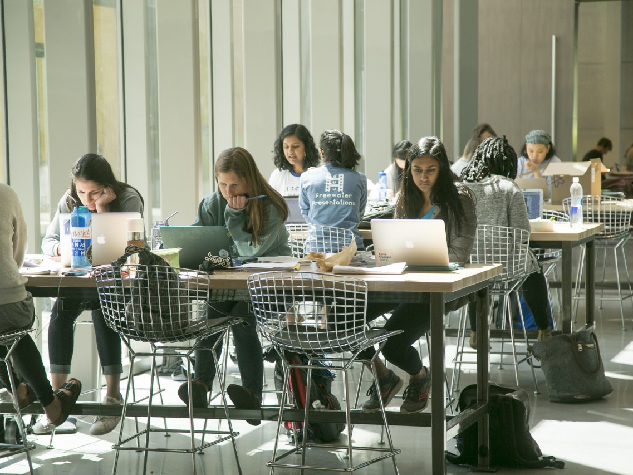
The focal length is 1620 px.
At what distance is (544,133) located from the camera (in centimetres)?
1438

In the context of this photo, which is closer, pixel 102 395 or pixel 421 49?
pixel 102 395

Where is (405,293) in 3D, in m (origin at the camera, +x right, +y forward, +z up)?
(0.34, 6.19, -0.21)

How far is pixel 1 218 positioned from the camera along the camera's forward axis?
22.1ft

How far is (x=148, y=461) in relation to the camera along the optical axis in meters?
7.44

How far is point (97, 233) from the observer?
7.15 metres

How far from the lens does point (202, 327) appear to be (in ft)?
21.9

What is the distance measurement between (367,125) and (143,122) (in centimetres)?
867

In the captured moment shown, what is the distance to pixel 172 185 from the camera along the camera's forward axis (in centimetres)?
1085

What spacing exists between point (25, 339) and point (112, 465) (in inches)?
28.4

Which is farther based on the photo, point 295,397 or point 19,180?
point 19,180

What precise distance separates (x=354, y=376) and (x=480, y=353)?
3.25 m

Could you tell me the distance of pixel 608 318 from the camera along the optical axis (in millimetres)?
14107

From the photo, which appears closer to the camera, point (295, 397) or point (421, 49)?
point (295, 397)

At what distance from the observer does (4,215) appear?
6.76m

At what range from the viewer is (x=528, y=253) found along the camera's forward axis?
945 cm

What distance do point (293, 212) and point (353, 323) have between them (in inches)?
204

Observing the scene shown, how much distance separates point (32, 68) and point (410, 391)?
3.29 metres

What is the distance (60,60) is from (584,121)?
1090 inches

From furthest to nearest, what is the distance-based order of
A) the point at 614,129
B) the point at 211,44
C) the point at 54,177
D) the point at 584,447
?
the point at 614,129, the point at 211,44, the point at 54,177, the point at 584,447

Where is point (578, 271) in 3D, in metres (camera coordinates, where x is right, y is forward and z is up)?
(2.20, 13.60, -0.29)

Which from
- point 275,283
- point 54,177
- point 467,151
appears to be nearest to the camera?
point 275,283

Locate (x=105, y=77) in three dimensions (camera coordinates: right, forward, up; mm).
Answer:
(-1374, 10557, 1040)
